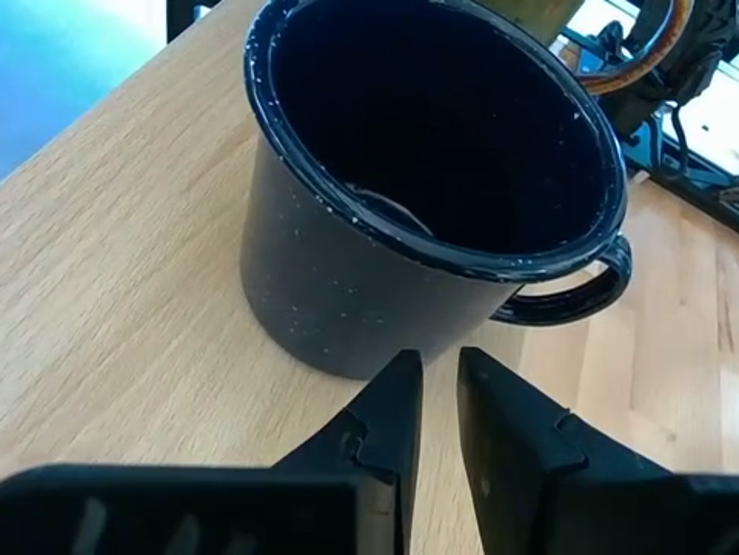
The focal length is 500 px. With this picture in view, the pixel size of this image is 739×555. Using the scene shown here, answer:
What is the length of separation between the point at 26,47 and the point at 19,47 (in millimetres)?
19

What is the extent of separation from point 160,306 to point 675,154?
24.18 inches

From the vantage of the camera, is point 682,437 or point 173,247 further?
point 682,437

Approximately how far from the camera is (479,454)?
3.39 inches

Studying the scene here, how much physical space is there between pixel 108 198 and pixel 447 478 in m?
0.255

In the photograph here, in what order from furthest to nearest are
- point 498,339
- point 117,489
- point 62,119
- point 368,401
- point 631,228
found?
1. point 62,119
2. point 631,228
3. point 498,339
4. point 368,401
5. point 117,489

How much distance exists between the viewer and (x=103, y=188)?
18.7 centimetres

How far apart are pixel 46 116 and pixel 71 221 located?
1544 mm

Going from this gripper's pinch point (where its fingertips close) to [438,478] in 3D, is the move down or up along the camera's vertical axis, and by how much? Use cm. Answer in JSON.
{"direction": "down", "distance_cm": 11.0}

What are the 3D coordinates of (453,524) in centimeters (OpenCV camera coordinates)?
(5.3, 15.5, 30.7)

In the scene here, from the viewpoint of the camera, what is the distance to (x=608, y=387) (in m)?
0.400

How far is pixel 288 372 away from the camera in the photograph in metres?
0.171

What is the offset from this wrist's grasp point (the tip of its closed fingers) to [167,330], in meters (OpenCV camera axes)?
(-0.082, -0.003, 0.058)

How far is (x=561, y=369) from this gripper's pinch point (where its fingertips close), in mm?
323

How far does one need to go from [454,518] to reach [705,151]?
559 millimetres

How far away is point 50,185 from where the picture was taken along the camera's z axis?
182mm

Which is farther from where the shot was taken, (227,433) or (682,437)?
(682,437)

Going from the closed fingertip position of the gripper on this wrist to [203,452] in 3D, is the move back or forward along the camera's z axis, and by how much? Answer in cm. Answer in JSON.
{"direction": "forward", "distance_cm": 4.2}

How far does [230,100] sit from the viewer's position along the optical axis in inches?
8.96

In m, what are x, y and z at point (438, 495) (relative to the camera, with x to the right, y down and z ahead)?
(0.044, 0.139, 0.313)

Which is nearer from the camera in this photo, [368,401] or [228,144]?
[368,401]

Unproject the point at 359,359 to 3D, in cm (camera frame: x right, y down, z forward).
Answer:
(-0.3, 2.6, 15.8)

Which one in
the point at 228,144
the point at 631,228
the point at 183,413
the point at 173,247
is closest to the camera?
the point at 183,413

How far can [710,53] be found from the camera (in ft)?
1.545

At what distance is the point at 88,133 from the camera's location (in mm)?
198

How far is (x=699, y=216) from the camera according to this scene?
0.572 meters

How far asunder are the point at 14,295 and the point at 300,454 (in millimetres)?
141
